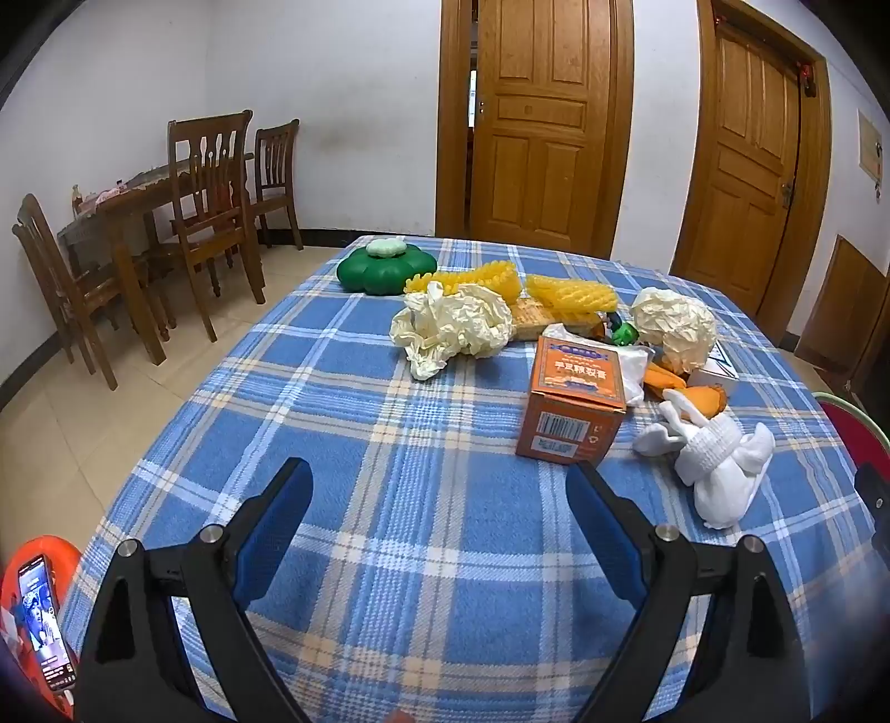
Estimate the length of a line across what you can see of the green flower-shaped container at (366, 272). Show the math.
Real span: about 9.1 cm
Edges: (338, 266), (434, 272)
Span in pixels = sqrt((434 - 338)^2 + (272 - 266)^2) = 96 px
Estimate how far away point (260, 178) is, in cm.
186.6
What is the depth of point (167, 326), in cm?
133.3
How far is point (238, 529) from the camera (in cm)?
6.7
